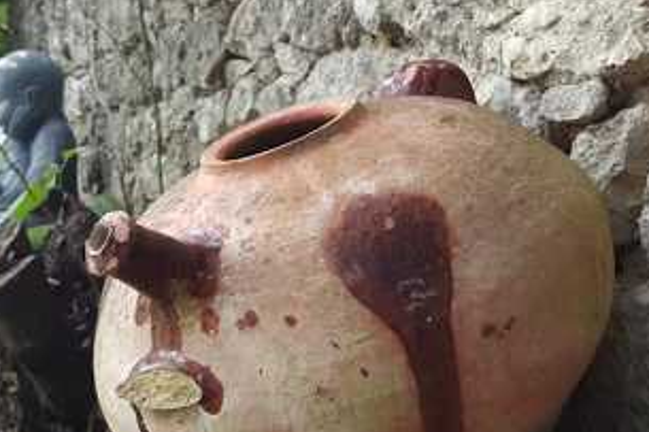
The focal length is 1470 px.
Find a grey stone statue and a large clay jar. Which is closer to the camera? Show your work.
Grey stone statue: pixel (24, 135), depth ~ 262.6 cm
Large clay jar: pixel (352, 309), depth ~ 105.6 cm
Depths: 105.6 < 262.6
Closer: large clay jar
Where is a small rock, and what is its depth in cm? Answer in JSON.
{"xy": [601, 43], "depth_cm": 124.2}
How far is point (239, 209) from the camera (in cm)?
112.0
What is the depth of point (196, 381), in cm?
106.5
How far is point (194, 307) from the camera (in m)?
1.083
